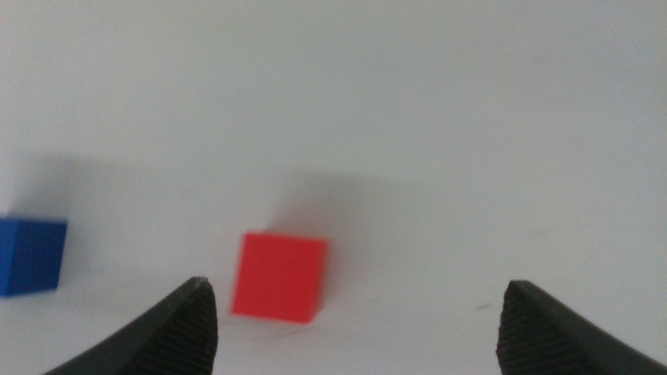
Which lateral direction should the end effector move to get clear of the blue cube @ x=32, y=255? right
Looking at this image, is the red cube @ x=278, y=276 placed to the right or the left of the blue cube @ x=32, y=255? right
